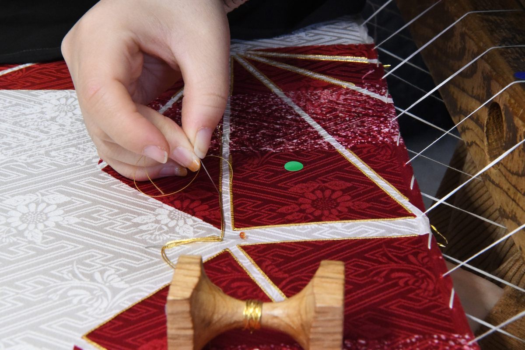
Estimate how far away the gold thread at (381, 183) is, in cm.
48.2
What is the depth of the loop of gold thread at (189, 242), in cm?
45.4
